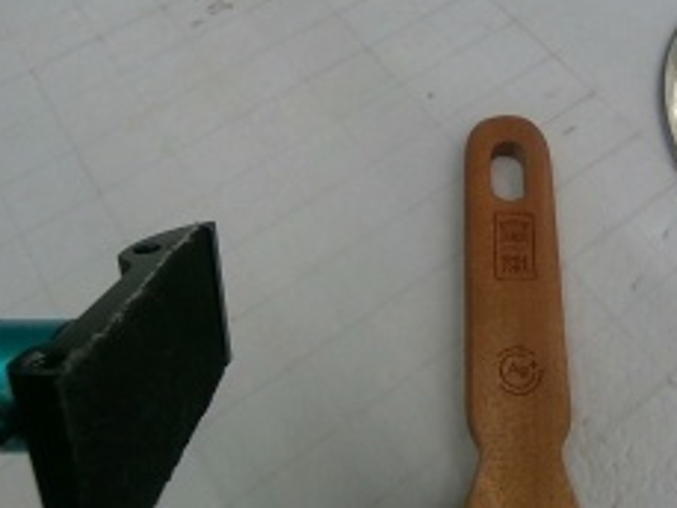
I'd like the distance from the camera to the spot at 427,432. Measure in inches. 6.2 inches
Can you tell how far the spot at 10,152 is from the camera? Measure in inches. 8.3 inches
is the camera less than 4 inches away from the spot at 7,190 nope
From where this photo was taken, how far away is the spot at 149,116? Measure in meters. 0.210 meters
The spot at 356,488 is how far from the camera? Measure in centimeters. 15.3 centimeters
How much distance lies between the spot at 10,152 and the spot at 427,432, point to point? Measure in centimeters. 15.3 centimeters
